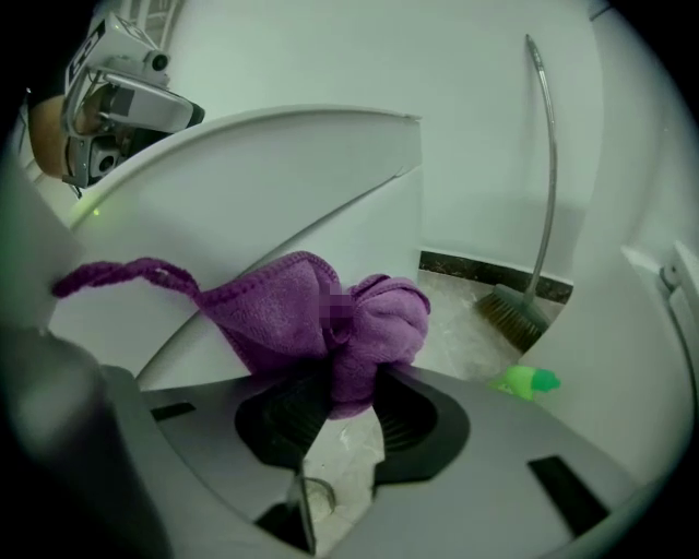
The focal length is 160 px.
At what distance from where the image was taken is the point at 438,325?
0.471 meters

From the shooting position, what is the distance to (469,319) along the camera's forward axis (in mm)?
457

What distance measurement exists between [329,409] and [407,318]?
0.082 metres

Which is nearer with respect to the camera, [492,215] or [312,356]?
[312,356]

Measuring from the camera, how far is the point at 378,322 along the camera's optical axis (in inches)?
3.74

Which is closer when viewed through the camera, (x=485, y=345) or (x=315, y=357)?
(x=315, y=357)

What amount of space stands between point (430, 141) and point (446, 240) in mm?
333

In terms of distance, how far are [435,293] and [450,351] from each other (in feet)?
0.736

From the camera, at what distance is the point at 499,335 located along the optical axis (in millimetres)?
385

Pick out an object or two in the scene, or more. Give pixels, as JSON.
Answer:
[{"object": "purple cloth", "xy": [329, 317]}, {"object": "broom", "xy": [512, 310]}]

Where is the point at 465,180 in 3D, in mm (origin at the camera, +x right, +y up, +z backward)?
(335, 297, -386)

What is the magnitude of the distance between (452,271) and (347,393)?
2.117 feet

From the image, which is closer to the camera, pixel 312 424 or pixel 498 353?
pixel 312 424

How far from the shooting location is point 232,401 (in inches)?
1.70

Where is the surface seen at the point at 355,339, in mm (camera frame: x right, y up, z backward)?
(2, -35, -96)

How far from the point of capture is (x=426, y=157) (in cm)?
40.8

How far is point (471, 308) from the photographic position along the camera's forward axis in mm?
481

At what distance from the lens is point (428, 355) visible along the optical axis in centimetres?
41.3
